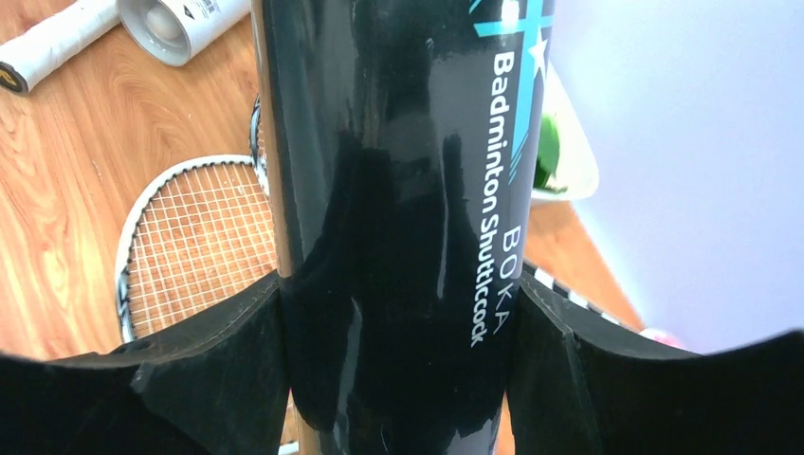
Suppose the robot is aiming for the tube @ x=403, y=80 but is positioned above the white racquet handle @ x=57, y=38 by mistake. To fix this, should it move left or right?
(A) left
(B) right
B

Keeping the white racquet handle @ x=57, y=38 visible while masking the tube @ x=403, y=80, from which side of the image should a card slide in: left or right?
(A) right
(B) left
A

